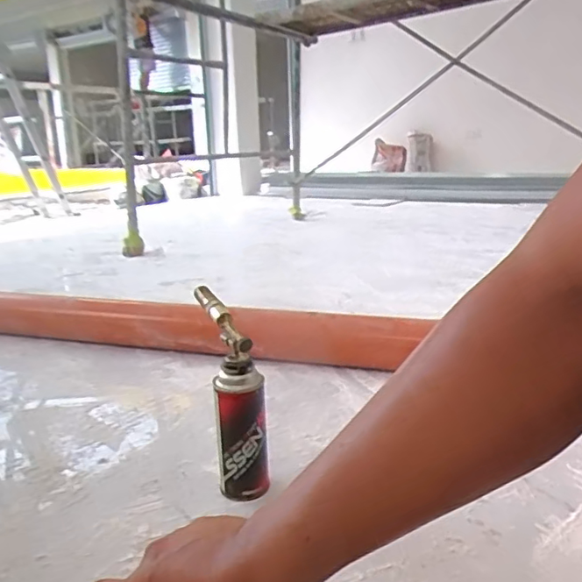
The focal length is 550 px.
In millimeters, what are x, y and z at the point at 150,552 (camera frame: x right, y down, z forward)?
(-94, 175, 368)

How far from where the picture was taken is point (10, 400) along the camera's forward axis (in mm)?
1087

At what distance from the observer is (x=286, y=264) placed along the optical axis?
205.4 centimetres

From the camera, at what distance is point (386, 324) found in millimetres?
1092

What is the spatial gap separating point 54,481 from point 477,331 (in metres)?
0.72

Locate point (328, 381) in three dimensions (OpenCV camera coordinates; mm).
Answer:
(73, 177, 1071)

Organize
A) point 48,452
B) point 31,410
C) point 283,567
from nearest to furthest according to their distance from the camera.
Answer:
point 283,567, point 48,452, point 31,410

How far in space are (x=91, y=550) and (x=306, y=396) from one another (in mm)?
463

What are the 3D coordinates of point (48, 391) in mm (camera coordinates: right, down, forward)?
(-494, 205, 1119)

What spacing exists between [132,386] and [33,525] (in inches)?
17.06

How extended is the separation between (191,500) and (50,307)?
0.86 metres

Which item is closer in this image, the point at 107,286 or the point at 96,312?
the point at 96,312

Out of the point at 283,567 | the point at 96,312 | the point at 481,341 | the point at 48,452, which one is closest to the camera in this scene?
the point at 481,341

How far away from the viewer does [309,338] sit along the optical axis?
3.693 feet

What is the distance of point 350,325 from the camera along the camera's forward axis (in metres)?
1.10

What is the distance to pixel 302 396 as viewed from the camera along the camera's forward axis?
1017 millimetres

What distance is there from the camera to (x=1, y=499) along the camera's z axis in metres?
0.75

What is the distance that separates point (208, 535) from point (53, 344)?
115.6cm

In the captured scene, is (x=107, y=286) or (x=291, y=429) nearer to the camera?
(x=291, y=429)

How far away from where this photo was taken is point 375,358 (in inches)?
43.10

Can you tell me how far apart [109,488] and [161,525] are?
0.410ft

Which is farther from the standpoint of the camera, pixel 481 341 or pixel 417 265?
pixel 417 265

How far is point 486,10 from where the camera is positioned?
2.44 m
